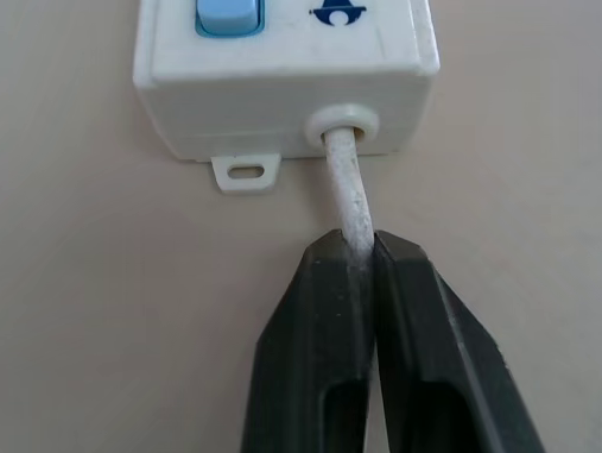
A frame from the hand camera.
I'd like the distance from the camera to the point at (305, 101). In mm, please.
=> 98
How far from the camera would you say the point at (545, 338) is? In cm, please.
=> 10.0
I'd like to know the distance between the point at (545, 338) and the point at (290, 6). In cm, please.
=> 8.9
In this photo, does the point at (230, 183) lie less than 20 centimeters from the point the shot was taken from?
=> Yes.
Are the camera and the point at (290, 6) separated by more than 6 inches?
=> No.
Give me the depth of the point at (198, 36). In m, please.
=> 0.095
